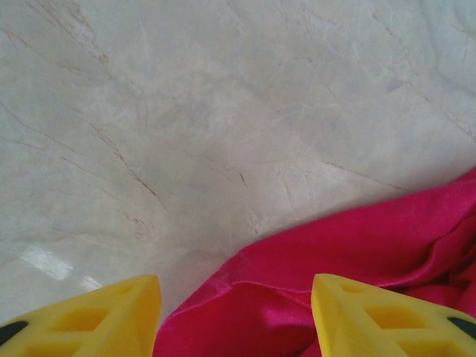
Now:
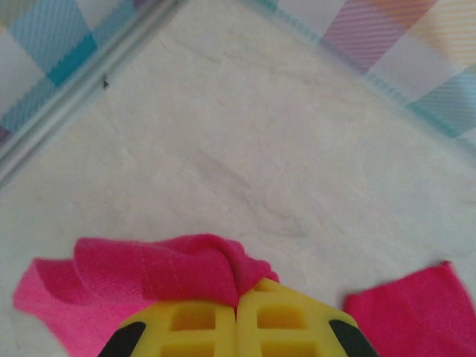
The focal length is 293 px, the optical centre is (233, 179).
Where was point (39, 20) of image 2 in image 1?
out of view
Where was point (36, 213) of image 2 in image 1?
out of view
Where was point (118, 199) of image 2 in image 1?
out of view
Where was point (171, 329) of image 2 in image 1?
on the gripper
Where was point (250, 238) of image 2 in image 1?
[409, 95]
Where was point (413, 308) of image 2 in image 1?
out of view
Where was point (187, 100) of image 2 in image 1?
out of view
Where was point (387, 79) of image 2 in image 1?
out of view
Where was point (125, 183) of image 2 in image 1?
out of view
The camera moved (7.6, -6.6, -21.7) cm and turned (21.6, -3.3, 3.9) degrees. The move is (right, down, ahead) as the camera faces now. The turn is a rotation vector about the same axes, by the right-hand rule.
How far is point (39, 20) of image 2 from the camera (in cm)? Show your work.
Same point in image 1: out of view, so can't triangulate
Depth by eye ~ 32.5 cm
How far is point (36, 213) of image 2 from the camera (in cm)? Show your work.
Same point in image 1: out of view, so can't triangulate
Depth by eye ~ 33.6 cm
